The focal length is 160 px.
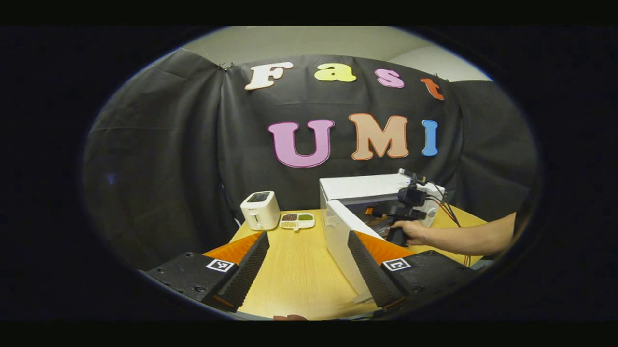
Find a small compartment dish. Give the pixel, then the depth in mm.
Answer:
[297,220], 699 mm

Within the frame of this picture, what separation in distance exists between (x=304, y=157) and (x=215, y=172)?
474 millimetres

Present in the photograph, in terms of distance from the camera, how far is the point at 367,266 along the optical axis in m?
0.085

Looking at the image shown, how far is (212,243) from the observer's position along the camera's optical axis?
2.049 feet

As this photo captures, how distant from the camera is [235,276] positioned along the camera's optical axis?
0.065 metres

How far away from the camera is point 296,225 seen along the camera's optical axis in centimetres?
65.5

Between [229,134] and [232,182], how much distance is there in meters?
0.286

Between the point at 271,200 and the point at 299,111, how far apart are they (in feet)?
1.579

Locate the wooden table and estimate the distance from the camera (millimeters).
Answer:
[299,270], 385 millimeters

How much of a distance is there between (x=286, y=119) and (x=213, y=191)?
0.546 meters

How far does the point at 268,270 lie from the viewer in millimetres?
385

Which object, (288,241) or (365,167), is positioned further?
(365,167)

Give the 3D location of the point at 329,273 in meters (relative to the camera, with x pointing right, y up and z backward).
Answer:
(0.058, -0.317, -0.360)

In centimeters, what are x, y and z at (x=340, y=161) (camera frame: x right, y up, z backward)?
(15.1, 8.9, -74.0)

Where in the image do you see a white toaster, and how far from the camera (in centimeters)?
[260, 210], 57.7 centimeters

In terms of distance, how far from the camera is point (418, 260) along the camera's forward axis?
0.066 m

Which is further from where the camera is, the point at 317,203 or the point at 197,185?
the point at 317,203

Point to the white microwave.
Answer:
(366,187)

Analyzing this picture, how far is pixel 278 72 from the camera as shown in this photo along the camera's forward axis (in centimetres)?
58.1

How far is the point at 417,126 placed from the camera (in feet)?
2.187
